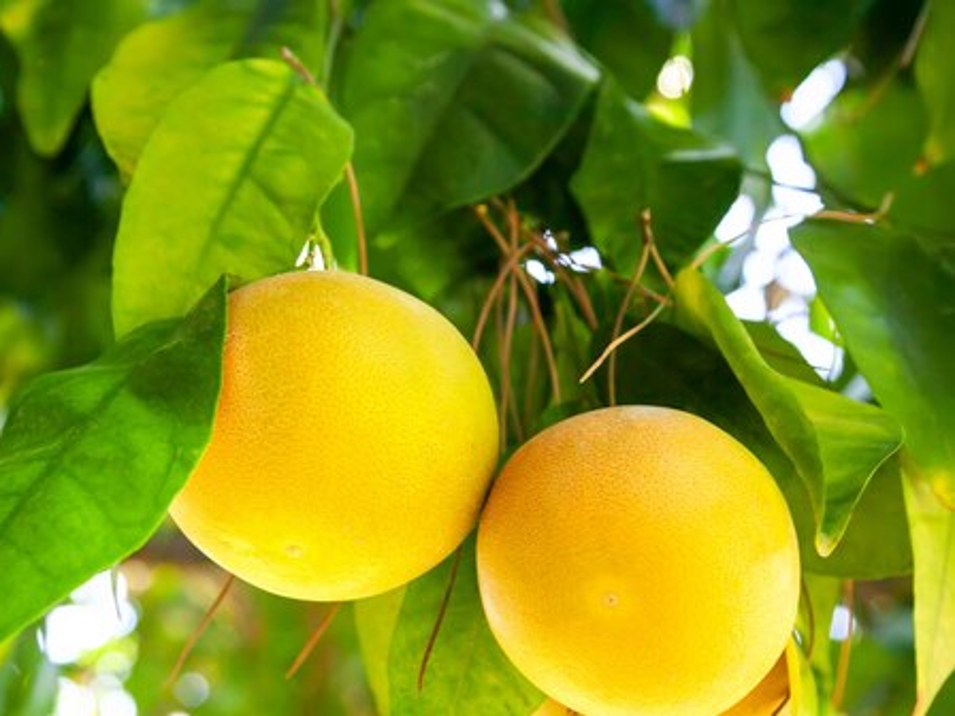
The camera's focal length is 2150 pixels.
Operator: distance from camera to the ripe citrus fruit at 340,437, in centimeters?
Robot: Around 64.2 centimeters
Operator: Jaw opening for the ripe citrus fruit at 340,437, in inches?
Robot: Around 3.9 inches
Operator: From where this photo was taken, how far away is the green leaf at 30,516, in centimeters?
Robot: Around 60.4 centimeters
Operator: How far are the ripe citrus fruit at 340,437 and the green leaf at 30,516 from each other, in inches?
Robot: Around 3.9 inches
